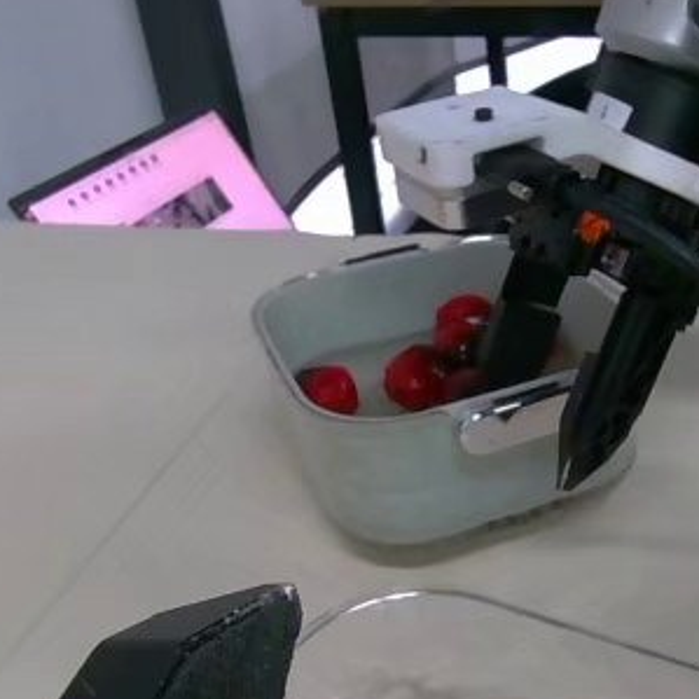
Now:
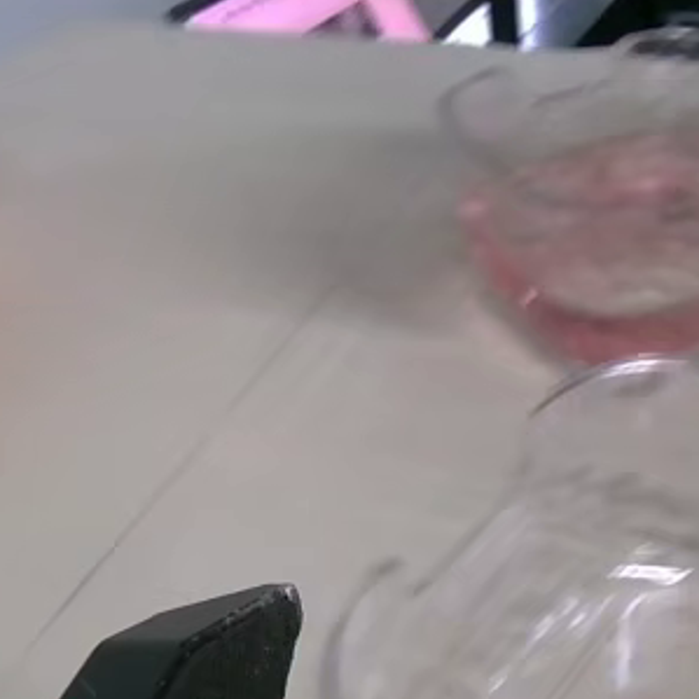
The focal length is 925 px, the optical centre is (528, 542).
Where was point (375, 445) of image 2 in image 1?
hidden
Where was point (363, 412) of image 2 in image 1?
hidden
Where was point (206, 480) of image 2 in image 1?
out of view
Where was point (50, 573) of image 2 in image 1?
out of view
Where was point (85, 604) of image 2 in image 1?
out of view
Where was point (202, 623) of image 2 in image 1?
on the gripper
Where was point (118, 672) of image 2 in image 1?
on the gripper
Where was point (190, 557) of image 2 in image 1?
out of view
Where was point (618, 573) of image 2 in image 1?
out of view
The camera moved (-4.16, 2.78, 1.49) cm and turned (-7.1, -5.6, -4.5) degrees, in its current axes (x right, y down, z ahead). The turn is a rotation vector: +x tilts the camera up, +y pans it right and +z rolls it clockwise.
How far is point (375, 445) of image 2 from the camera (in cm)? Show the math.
Match in image 1: hidden, so can't triangulate
Depth ≈ 34.4 cm
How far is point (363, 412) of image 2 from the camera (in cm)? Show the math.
Match in image 1: hidden, so can't triangulate
Depth ≈ 35.8 cm
